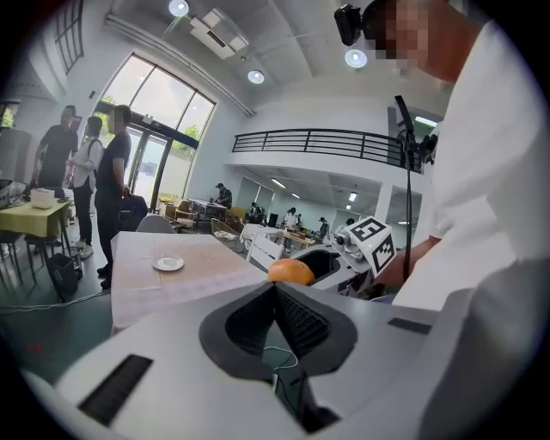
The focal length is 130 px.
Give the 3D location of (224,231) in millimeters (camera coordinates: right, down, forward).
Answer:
(-909, 222, 2271)

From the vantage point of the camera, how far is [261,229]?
2625 mm

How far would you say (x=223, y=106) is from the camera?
12.486 ft

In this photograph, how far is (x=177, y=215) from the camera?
312.7 centimetres

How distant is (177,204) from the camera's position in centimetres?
330.8

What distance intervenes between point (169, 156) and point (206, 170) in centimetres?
136.3

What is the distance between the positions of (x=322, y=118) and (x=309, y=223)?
4664 millimetres

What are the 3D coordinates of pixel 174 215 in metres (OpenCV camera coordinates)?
(-2.818, -0.118, 3.104)

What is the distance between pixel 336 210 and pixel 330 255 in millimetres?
6641

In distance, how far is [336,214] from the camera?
6144 millimetres

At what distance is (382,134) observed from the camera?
8.001ft

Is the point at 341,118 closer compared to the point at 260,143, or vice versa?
the point at 341,118

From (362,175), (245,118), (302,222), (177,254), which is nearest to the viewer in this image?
(177,254)

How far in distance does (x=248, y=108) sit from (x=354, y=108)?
3829mm

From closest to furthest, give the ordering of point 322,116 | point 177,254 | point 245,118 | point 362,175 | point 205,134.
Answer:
point 177,254, point 362,175, point 322,116, point 205,134, point 245,118

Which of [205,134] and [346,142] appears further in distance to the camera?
[205,134]

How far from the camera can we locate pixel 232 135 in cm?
457.9

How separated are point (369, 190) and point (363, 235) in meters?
4.583

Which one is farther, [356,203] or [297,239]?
[356,203]

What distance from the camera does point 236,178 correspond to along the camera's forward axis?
5485 mm

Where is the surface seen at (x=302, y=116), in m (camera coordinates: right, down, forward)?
(0.887, -3.336, 3.494)

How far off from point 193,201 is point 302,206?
4.999 m

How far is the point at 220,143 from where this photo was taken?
431.5 cm
